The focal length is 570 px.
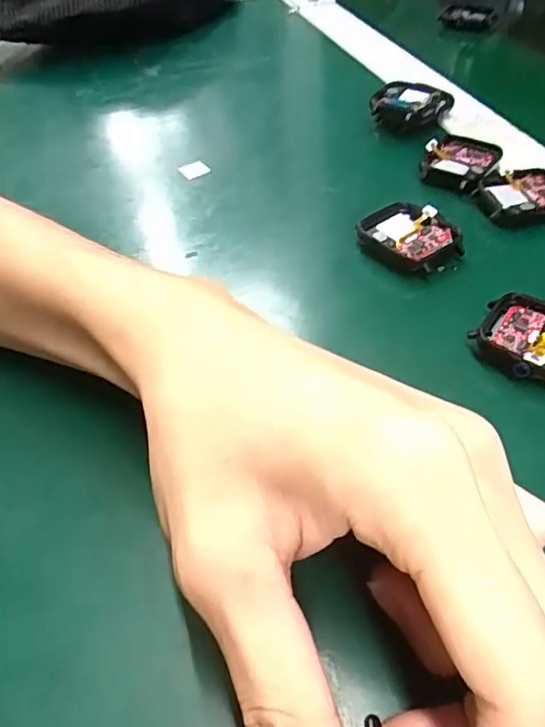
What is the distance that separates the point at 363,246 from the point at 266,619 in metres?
0.204

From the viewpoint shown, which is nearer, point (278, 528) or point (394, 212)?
point (278, 528)

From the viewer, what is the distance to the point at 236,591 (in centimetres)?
12.6

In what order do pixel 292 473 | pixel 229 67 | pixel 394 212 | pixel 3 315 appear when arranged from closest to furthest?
pixel 292 473
pixel 3 315
pixel 394 212
pixel 229 67

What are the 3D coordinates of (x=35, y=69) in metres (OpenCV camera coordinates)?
(-0.199, -0.247, 0.480)

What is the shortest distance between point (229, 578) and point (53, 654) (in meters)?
0.070

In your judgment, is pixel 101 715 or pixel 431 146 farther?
pixel 431 146

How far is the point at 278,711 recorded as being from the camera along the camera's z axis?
0.378 ft

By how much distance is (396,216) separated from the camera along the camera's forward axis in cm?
28.6

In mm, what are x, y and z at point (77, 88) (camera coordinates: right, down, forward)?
(-150, -211, 439)

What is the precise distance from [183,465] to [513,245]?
0.718ft

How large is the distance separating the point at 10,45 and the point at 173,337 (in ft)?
1.466

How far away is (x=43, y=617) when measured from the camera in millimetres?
166

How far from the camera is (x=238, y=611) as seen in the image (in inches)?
4.91

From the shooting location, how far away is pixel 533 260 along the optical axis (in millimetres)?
278

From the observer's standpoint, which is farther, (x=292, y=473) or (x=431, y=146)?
(x=431, y=146)

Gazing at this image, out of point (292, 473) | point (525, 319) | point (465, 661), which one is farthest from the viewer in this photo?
point (525, 319)

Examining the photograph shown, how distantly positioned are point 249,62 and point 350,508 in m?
0.456

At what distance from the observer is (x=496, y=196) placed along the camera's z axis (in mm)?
301

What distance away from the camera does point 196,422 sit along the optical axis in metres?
0.148

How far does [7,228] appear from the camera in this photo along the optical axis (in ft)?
0.717

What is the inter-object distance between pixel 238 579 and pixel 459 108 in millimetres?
355

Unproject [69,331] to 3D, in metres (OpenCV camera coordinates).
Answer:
(-0.069, -0.011, 0.193)
